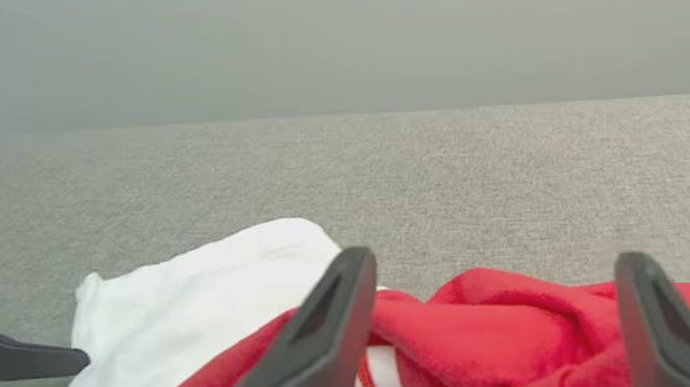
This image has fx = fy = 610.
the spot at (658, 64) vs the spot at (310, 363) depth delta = 49.1 cm
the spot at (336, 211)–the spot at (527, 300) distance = 17.7 cm
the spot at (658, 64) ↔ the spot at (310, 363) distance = 61.0 cm
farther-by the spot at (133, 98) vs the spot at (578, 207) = 46.6 cm
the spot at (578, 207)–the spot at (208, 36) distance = 50.2 cm
